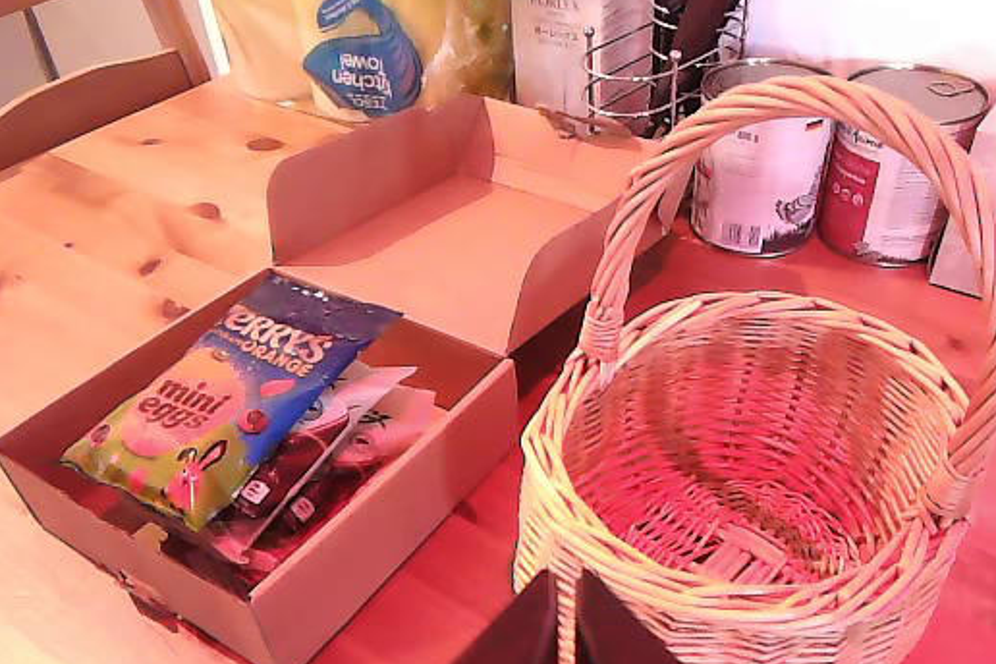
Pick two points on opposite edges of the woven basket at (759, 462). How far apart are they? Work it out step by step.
True size ≈ 17.2 cm
Edges: (582, 333), (973, 494)
Size in pixels = sqrt((973 - 582)^2 + (494 - 333)^2) = 423 px
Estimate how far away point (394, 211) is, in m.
0.647
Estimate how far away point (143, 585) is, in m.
0.447
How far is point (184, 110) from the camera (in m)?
0.916
